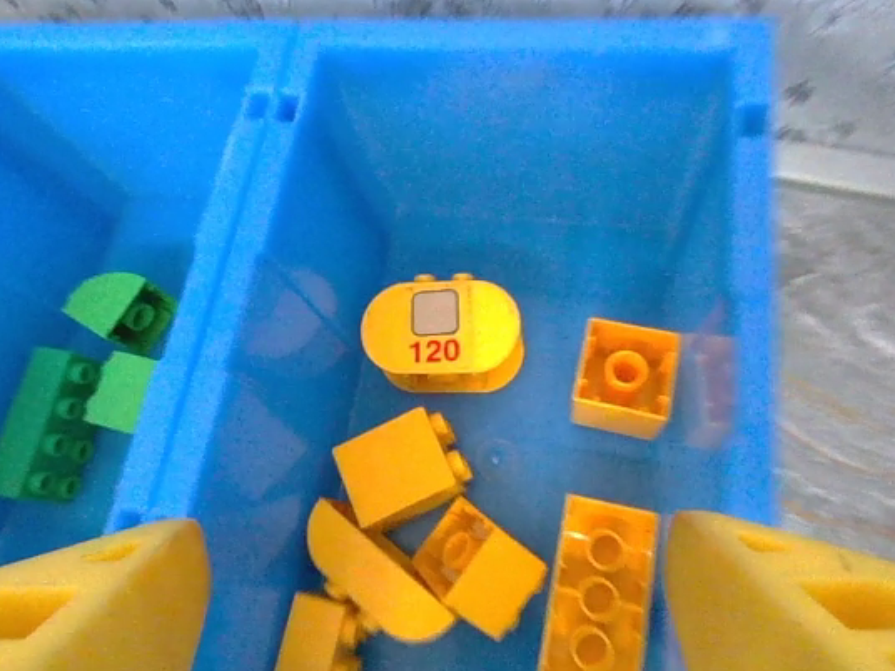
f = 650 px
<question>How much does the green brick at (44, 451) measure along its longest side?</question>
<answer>approx. 62 mm</answer>
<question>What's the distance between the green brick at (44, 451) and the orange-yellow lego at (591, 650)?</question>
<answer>approx. 233 mm</answer>
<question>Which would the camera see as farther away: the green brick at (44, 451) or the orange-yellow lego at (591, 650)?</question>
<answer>the green brick</answer>
